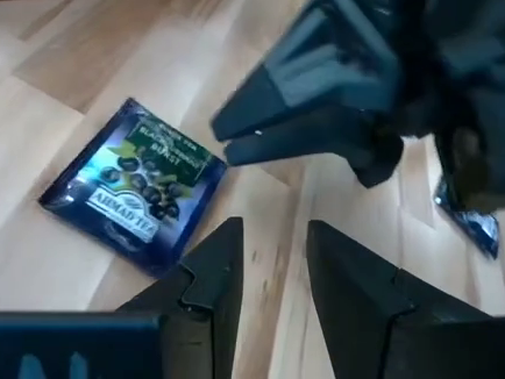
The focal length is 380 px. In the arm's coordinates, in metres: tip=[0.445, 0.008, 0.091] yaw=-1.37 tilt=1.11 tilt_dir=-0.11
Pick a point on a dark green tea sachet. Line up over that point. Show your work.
Dark green tea sachet: at (130, 192)
Where the gripper would land: (173, 317)
Error right in the picture ≈ -0.033 m
Error up in the picture ≈ 0.050 m
Picture right, in the arm's axes = (cos(yaw), sin(yaw)) = (cos(-1.37), sin(-1.37)) = (0.199, -0.980)
Picture up, in the arm's axes = (-sin(yaw), cos(yaw)) = (0.980, 0.199)
Move = error right × picture right + error up × picture up = -0.033 × (0.199, -0.980) + 0.050 × (0.980, 0.199) = (0.042, 0.042) m
New position = tip + move = (0.445, 0.008) + (0.042, 0.042) = (0.487, 0.050) m
Length of the move = √(0.042² + 0.042²) = 0.059 m
Lined up before the move (within 0.02 m)? 0.059 ≥ 0.02, so no
